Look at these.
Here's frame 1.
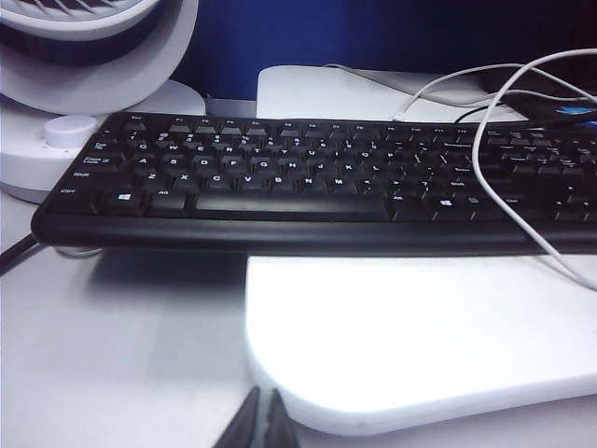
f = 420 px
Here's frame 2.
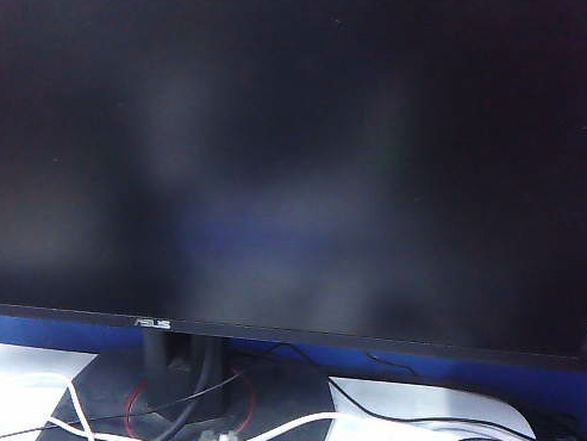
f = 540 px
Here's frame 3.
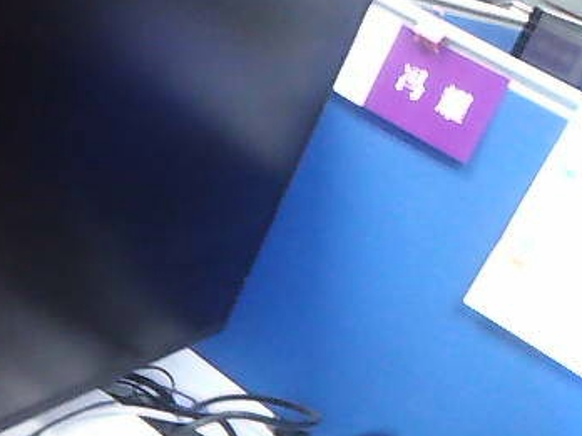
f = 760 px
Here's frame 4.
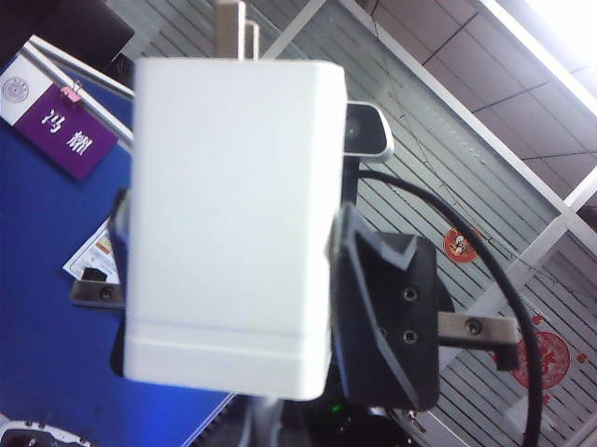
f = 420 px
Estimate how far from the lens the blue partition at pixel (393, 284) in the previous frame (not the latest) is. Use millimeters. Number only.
619
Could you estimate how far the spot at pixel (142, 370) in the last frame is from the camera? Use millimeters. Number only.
93
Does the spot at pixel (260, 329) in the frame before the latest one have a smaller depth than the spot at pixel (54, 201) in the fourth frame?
no
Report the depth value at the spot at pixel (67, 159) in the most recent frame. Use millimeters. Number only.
483
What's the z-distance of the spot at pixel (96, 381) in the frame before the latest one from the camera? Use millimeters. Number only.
489
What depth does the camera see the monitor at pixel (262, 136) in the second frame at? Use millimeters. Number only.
345
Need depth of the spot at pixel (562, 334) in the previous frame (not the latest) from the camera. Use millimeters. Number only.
551
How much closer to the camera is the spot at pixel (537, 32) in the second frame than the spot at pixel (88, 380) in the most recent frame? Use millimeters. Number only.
231
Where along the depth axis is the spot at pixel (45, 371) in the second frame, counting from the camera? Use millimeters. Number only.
569
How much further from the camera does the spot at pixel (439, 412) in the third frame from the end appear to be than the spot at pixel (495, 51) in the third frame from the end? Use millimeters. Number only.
210
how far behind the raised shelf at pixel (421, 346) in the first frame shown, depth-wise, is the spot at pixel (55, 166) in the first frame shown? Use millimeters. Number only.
120
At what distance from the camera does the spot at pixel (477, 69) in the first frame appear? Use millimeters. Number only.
527
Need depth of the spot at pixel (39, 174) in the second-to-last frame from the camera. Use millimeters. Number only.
349
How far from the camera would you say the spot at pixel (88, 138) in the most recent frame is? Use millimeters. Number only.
484
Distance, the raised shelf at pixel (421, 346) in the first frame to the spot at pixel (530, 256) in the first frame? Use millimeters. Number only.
98
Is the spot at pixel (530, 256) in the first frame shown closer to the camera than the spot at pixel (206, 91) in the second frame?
yes
